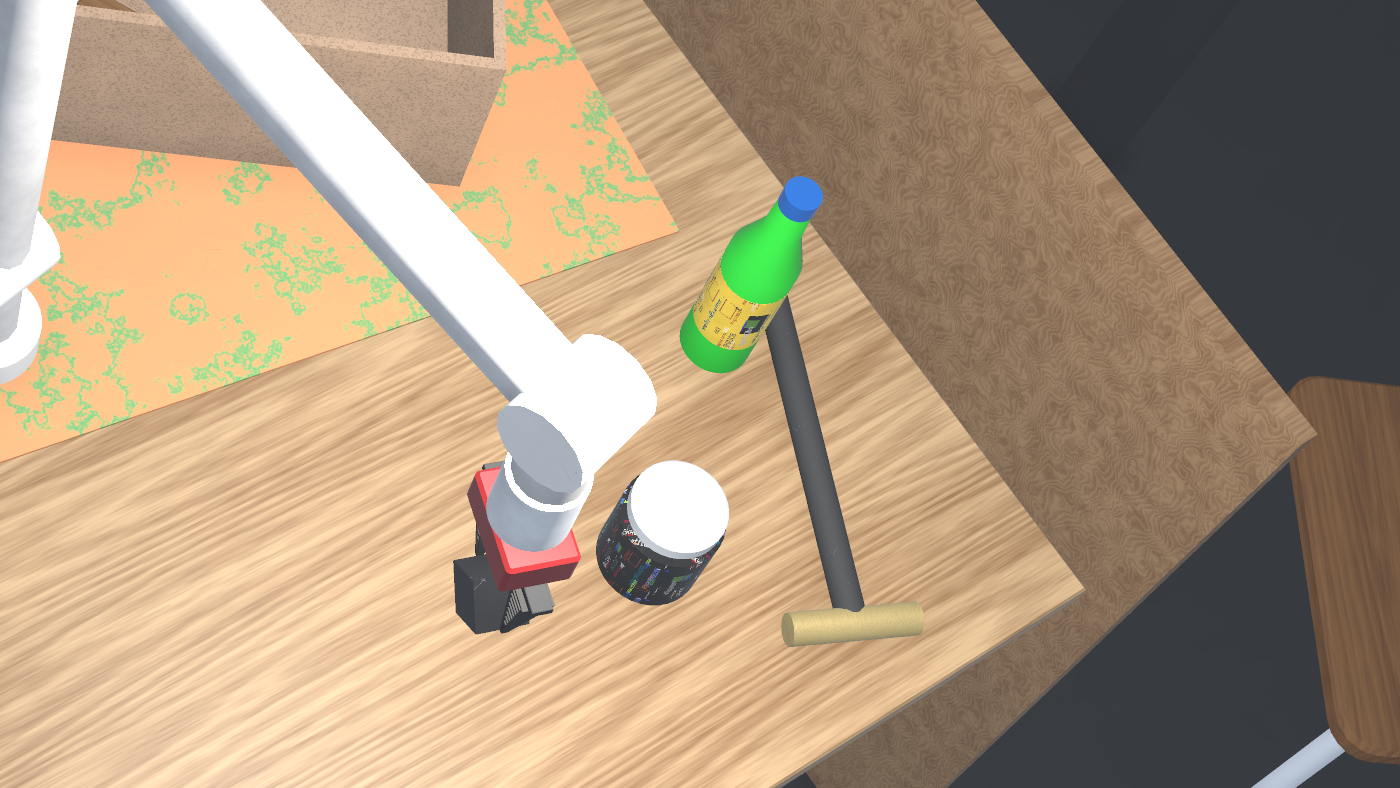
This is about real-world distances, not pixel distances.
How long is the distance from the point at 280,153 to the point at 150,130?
104 millimetres

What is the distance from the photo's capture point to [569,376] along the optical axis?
158.9cm

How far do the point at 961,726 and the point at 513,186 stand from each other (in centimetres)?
85.9

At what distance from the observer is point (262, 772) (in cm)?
198.8

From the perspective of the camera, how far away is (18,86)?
1746 mm

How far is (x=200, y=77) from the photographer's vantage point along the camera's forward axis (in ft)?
6.929

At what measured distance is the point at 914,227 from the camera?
8.296ft

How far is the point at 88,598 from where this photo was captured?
2.012m

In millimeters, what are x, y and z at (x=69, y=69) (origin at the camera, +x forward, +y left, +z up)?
(2094, 476, 245)

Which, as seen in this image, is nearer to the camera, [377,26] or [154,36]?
[154,36]

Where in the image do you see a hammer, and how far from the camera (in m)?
(826, 516), 2.194 m

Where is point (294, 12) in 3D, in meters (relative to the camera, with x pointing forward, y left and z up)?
(2.296, 0.335, 0.315)

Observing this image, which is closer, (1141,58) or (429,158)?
(429,158)

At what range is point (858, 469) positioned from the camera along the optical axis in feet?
7.390

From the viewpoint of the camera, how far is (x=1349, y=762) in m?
3.354

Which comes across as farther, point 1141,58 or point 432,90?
point 1141,58

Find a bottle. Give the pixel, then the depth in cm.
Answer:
(750, 282), 213.8 cm

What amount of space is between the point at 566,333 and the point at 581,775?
375 millimetres

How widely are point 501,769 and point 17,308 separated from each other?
19.21 inches
